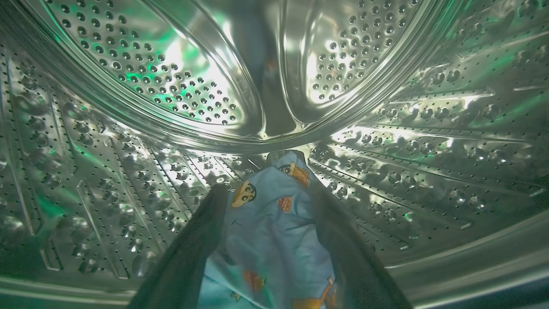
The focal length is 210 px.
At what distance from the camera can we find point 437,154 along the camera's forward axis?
200mm

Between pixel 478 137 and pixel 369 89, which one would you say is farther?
pixel 369 89

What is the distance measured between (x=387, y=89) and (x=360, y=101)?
0.04m

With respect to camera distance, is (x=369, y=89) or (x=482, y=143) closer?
(x=482, y=143)

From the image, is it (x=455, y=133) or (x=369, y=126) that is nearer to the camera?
(x=455, y=133)

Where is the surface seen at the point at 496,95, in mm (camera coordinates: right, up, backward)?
(186, 46, -164)

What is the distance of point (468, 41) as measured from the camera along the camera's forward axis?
0.20m

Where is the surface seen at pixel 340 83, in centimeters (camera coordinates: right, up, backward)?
(9.0, 8.9, -28.0)

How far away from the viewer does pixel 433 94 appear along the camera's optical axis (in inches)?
8.79

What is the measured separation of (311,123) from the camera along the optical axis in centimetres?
30.6

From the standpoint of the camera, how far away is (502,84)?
16.1 cm

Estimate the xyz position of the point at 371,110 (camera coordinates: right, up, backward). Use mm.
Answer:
(133, 54, -283)

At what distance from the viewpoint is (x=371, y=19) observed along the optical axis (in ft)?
0.77

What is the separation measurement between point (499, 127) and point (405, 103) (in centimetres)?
10.4

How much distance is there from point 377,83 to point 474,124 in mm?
122

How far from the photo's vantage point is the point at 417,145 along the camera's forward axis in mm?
221

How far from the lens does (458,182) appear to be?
0.17m

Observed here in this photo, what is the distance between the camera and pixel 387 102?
0.27m

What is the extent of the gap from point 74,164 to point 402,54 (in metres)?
0.38

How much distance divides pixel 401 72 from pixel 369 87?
0.128 feet

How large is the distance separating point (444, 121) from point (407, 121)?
1.63 inches
